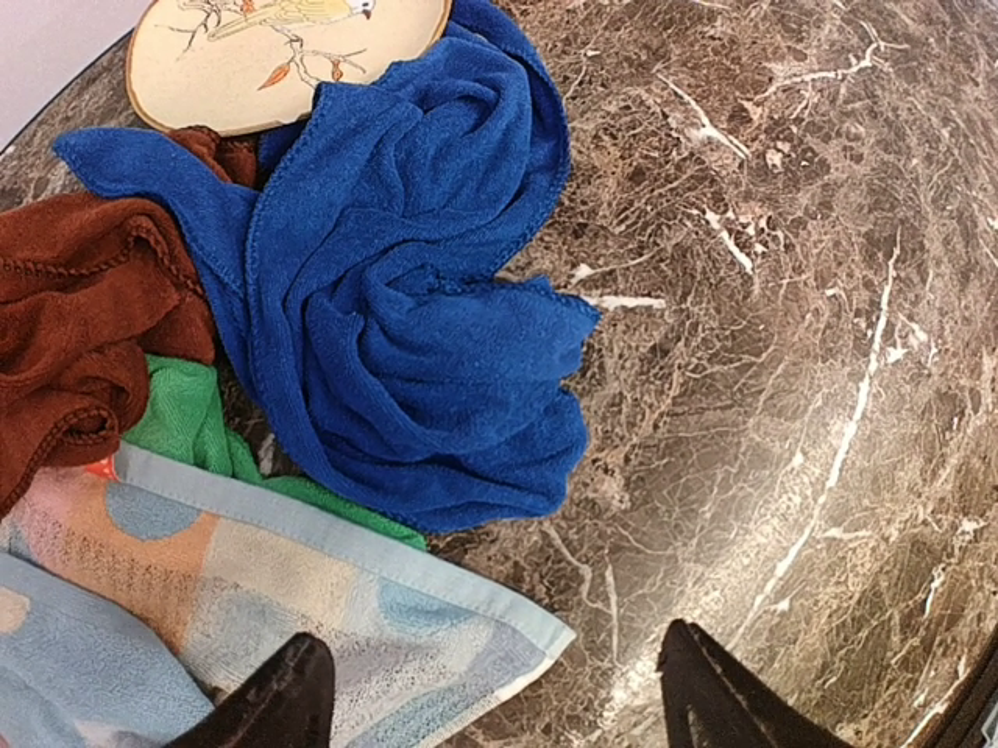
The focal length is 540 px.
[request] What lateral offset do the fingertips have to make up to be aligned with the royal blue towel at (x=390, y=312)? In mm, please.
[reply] Left 37 mm.
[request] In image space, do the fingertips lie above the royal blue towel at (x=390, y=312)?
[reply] No.
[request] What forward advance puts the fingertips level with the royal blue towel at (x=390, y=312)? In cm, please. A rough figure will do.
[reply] 12 cm.
